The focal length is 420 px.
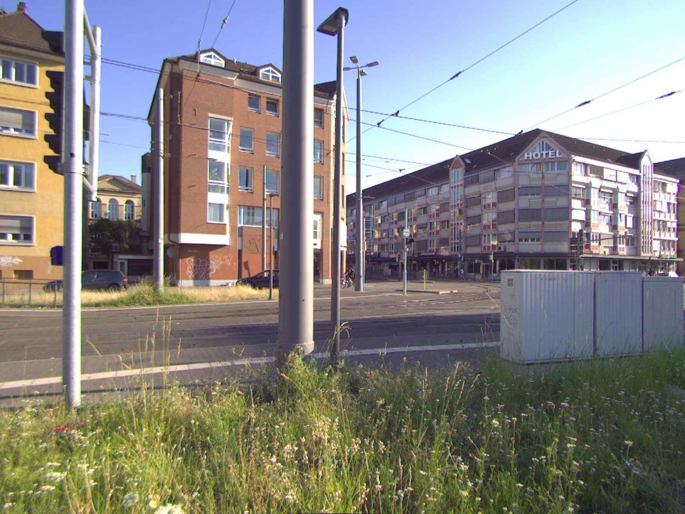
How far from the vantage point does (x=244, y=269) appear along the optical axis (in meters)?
35.9

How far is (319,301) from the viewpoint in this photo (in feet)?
54.2

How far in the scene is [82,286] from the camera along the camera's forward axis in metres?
22.9

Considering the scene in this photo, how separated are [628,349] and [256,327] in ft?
22.5

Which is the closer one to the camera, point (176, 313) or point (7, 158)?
point (176, 313)

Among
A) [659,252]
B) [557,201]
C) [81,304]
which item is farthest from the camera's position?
[659,252]

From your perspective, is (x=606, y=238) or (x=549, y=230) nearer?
(x=549, y=230)

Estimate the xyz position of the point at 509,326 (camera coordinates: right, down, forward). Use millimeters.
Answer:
(2025, 808, 5111)

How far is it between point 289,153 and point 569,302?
3.86 meters

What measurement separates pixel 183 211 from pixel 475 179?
4700 centimetres

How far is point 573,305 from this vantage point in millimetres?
5278

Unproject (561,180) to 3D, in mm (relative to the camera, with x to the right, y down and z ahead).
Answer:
(29294, -9752, 56586)

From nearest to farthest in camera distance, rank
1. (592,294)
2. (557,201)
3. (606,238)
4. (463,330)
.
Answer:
(592,294)
(463,330)
(557,201)
(606,238)

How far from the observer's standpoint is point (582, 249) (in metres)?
58.6

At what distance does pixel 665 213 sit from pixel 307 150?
85.1 m

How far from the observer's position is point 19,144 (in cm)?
2712

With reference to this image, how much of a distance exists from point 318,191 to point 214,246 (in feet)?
36.0

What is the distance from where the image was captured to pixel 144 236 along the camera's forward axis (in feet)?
156

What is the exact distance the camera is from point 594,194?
6011 centimetres

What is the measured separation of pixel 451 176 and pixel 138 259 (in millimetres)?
49136

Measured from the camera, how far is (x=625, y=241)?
6453cm

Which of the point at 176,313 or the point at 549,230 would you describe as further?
the point at 549,230

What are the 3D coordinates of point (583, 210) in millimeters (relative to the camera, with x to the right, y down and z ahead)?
(33612, -6225, 58891)
